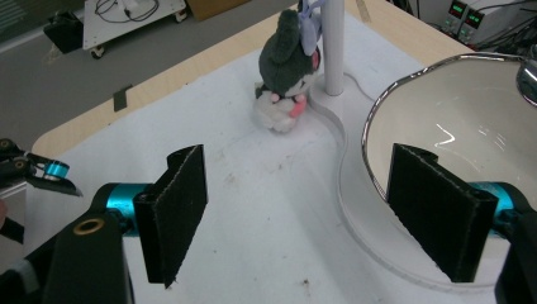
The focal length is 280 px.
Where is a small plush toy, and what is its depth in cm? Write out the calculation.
Pixel: (289, 63)
Edges: (259, 59), (314, 77)
Size in the image = √((314 − 259)² + (77 − 59)²) = 58 px
Real size ≈ 5.4 cm
Distance = focal length × real size / size in the image = 280 × 5.4 / 58 = 26.1 cm
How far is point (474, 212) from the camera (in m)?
0.066
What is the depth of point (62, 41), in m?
1.755
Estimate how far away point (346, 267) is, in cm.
22.4
